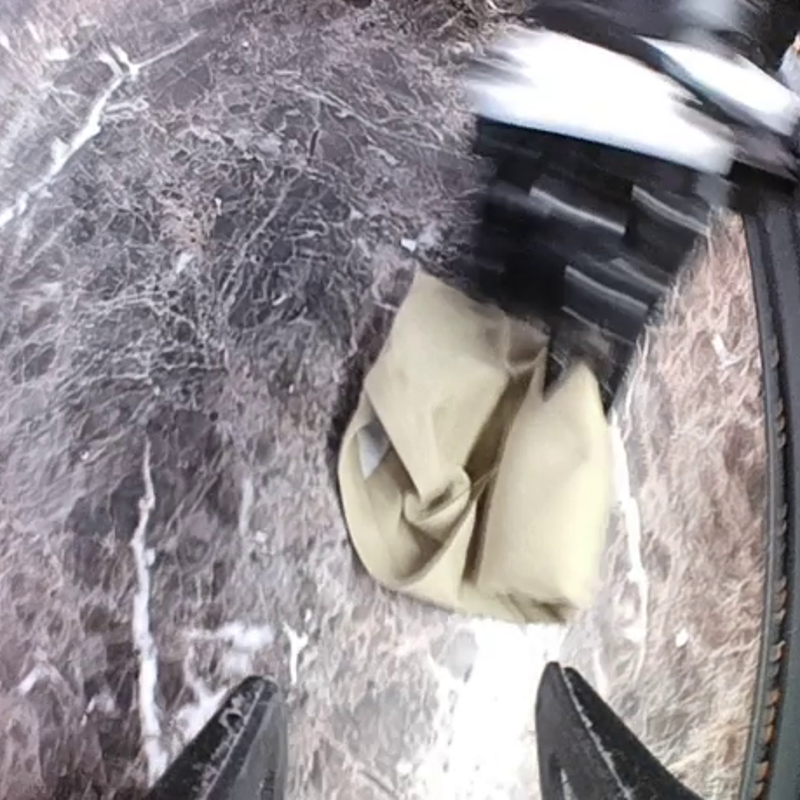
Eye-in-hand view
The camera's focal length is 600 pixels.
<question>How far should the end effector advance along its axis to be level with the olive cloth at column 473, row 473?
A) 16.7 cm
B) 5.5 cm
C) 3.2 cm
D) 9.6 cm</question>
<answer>D) 9.6 cm</answer>
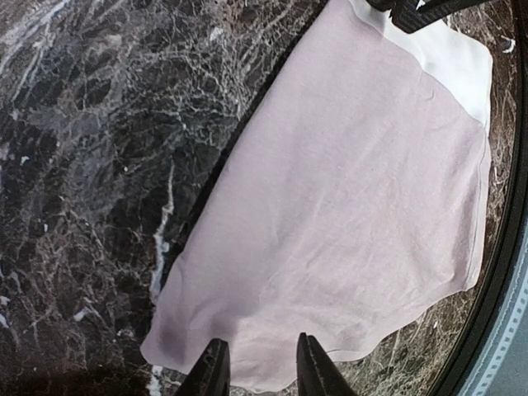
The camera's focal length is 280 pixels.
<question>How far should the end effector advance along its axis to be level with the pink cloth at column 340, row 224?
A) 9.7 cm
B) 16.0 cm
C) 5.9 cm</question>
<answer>C) 5.9 cm</answer>
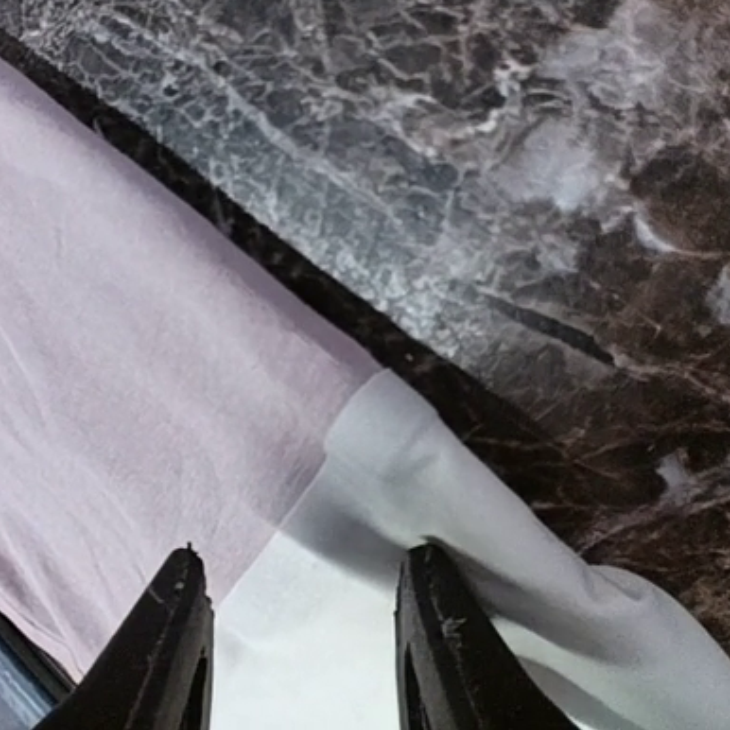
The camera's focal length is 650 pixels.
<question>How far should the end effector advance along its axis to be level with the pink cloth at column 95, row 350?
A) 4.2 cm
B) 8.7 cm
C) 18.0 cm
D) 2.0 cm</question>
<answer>A) 4.2 cm</answer>
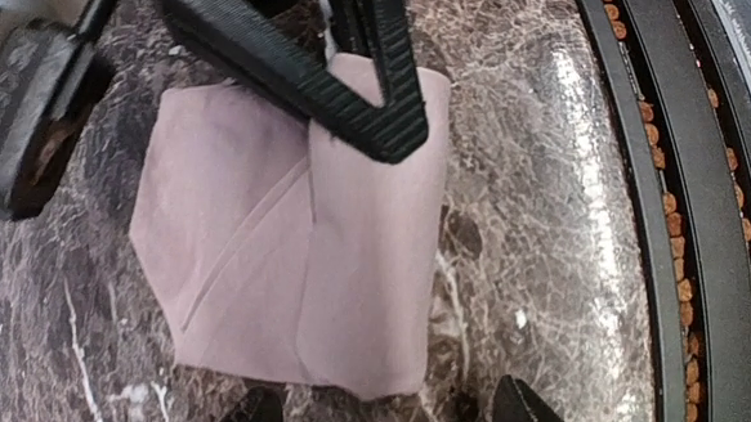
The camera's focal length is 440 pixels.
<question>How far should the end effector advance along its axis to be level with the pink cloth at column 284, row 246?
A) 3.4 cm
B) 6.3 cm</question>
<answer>B) 6.3 cm</answer>
